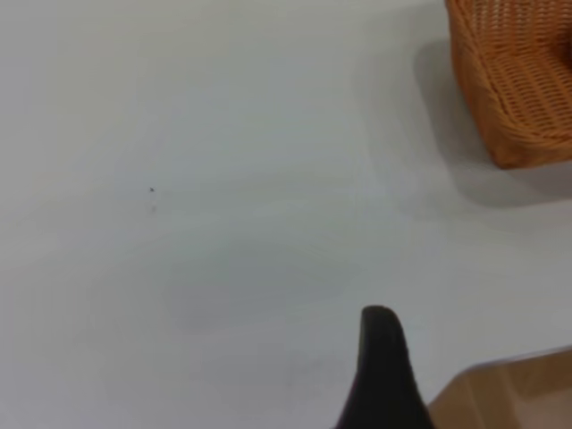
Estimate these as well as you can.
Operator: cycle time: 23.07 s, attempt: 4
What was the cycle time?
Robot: 23.07 s
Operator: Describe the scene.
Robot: A mostly bare, pale surface fills the view. A brown woven basket is partly visible at the top right, and a tan, box-like container is cut off at the bottom right. A dark, rounded shape, probably part of the gripper, sticks up from the bottom edge.
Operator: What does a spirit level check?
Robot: It checks whether a surface is perfectly horizontal or vertical.
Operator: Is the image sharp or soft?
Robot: Somewhat soft and low-resolution
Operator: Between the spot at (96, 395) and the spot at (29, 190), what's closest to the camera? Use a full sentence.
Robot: Comparing how far the spot at (96, 395) and the spot at (29, 190) are from the camera, the nearer is the spot at (96, 395).
